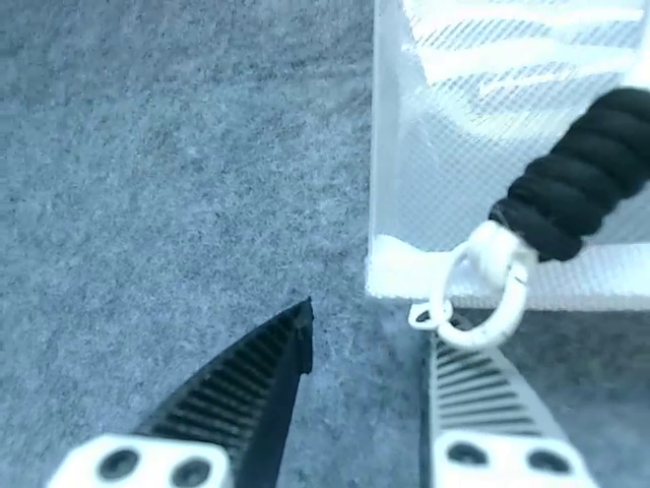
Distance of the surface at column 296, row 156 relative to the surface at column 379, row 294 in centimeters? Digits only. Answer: 5.8
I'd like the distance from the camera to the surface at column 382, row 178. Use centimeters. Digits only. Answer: 13.9
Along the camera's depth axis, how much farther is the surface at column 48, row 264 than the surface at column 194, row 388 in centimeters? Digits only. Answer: 11.2
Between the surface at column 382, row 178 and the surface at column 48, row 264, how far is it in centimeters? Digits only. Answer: 15.9
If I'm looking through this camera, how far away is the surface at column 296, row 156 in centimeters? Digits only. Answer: 16.0
